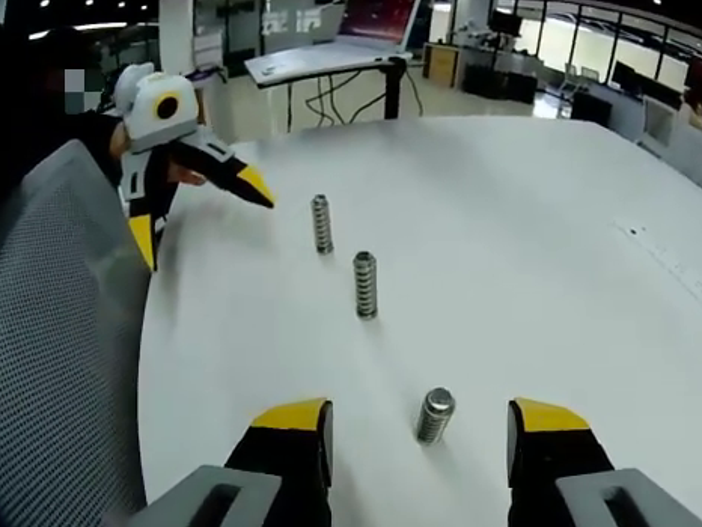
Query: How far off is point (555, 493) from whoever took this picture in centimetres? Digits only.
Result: 4.7
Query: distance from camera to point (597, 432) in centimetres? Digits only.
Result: 14.3
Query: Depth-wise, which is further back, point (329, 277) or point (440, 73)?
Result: point (440, 73)
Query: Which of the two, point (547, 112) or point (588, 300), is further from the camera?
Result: point (547, 112)
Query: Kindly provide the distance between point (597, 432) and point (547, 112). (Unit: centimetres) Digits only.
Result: 479.5
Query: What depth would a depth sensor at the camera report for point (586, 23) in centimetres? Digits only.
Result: 299.4
